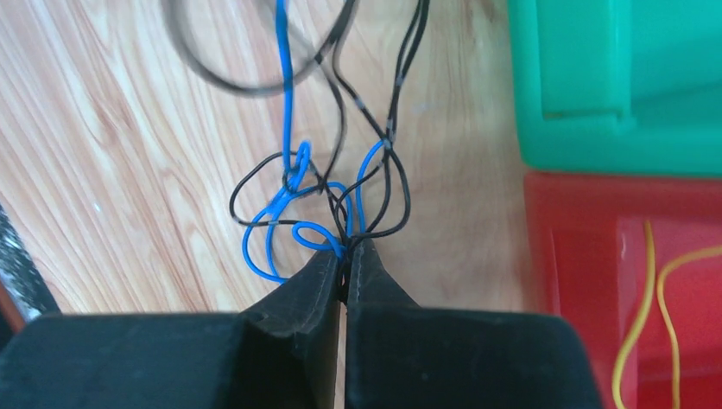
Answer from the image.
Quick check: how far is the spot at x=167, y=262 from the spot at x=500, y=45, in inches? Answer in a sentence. The spot at x=167, y=262 and the spot at x=500, y=45 are 6.2 inches apart.
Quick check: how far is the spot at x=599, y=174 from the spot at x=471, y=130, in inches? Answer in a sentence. The spot at x=599, y=174 and the spot at x=471, y=130 are 2.0 inches apart.
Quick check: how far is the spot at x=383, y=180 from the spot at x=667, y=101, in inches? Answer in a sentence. The spot at x=383, y=180 and the spot at x=667, y=101 are 3.6 inches apart.
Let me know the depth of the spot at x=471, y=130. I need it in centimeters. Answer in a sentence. The z-distance from the camera to the spot at x=471, y=130 is 13.8 centimeters.
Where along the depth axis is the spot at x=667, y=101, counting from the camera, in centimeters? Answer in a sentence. Looking through the camera, the spot at x=667, y=101 is about 11.0 centimeters away.
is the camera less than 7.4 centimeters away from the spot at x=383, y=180 No
